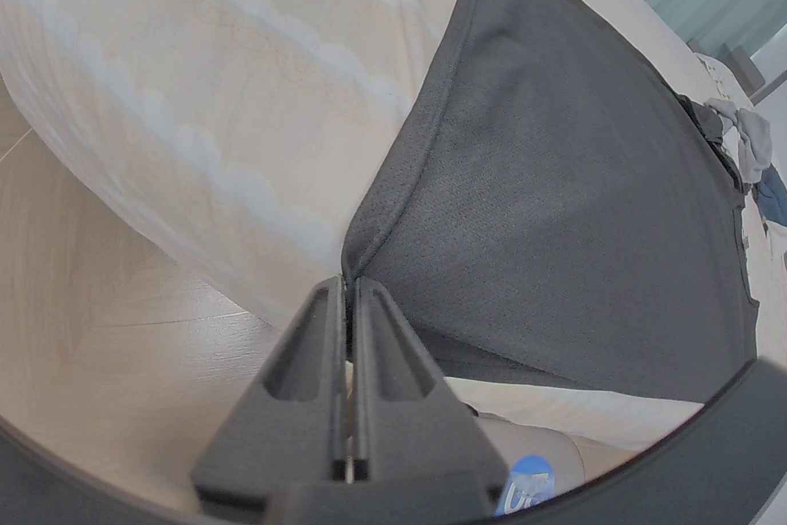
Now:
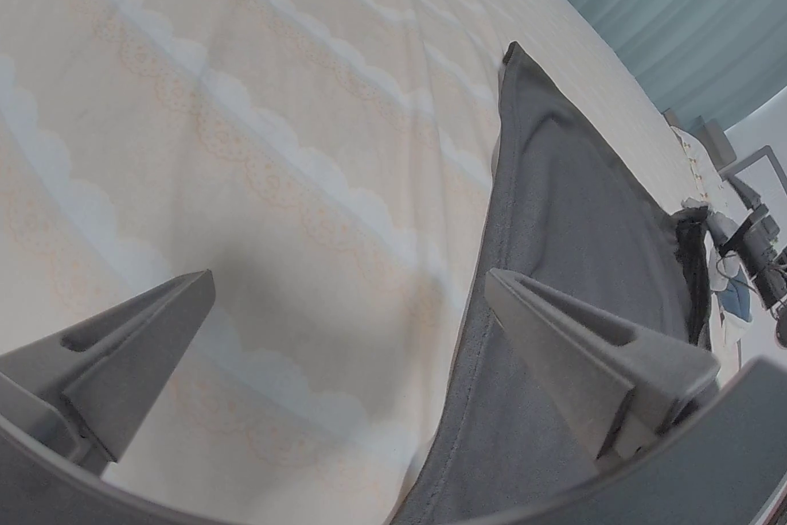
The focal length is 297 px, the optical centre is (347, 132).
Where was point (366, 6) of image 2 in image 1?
out of view
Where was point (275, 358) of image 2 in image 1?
[298, 23]
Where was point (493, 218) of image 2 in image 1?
[460, 1]
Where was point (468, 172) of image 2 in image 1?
out of view
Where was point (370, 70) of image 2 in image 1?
out of view
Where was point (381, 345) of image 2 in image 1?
[373, 33]
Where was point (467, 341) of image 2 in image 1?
[444, 49]
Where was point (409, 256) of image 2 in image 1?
[391, 0]
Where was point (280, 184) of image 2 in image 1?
out of view
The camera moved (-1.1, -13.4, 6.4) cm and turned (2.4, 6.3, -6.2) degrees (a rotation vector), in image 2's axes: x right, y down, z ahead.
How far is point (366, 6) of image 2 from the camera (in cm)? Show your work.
Match in image 1: out of view, so can't triangulate
Depth ~ 22.3 cm
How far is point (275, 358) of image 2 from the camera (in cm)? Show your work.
Match in image 1: (298, 23)
Lens distortion: too large to triangulate
Depth ~ 8.7 cm
